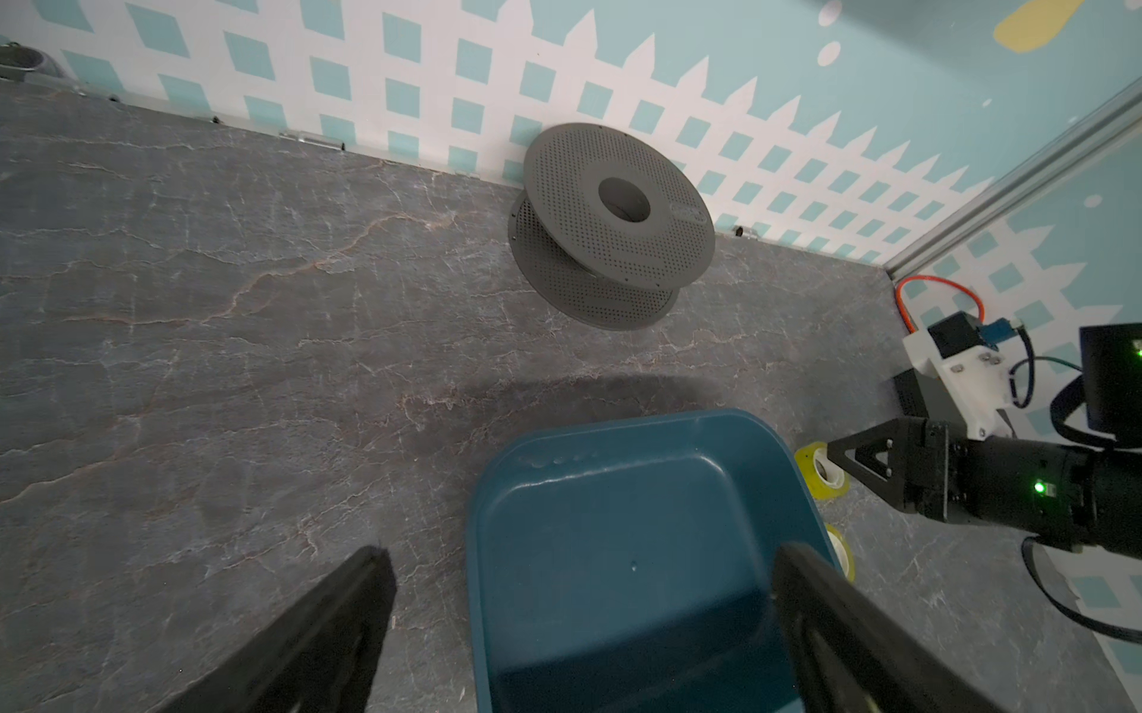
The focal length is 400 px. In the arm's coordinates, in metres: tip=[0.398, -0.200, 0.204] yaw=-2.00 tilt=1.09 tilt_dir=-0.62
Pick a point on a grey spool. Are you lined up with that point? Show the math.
Grey spool: at (608, 305)
Where the gripper would land if it went straight down: (471, 607)
Offset right in the image: about 0.100 m
Offset up in the image: about 0.240 m
Image right, in the arm's axes = (cos(yaw), sin(yaw)) = (cos(-2.00), sin(-2.00)) = (-0.416, -0.909)
Image up, in the arm's axes = (-sin(yaw), cos(yaw)) = (0.909, -0.416)
Move = offset right * image right + offset up * image up = 0.100 * (-0.416, -0.909) + 0.240 * (0.909, -0.416) = (0.177, -0.191) m
Goal = tip + move = (0.398, -0.200) + (0.177, -0.191) = (0.575, -0.391) m
Distance to move = sqrt(0.177^2 + (-0.191)^2) = 0.260 m
Lined up (within 0.02 m)? 0.260 >= 0.02, so no
